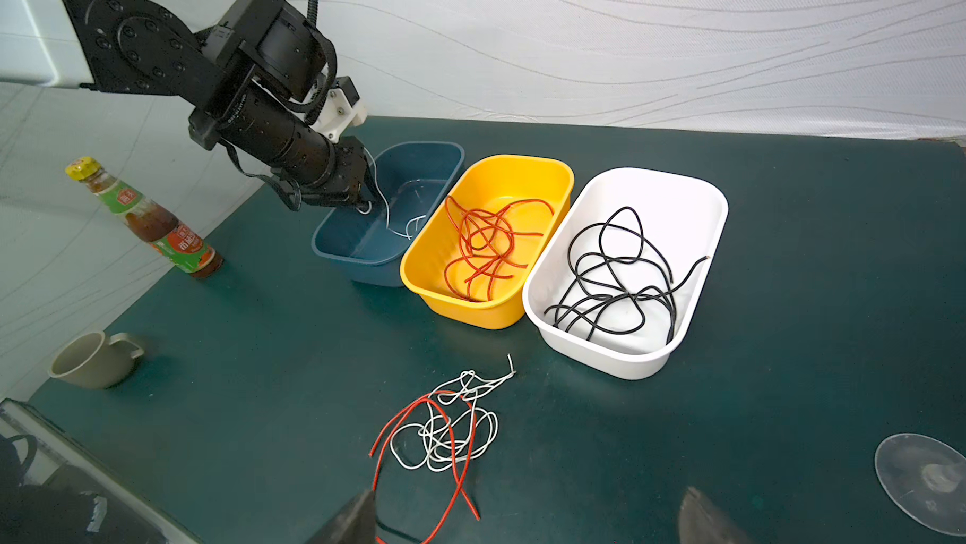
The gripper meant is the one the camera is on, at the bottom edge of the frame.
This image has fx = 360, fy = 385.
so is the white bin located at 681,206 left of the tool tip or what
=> Nope
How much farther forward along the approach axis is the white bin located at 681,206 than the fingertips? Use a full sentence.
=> The along-axis distance from the fingertips to the white bin located at 681,206 works out to 399 mm.
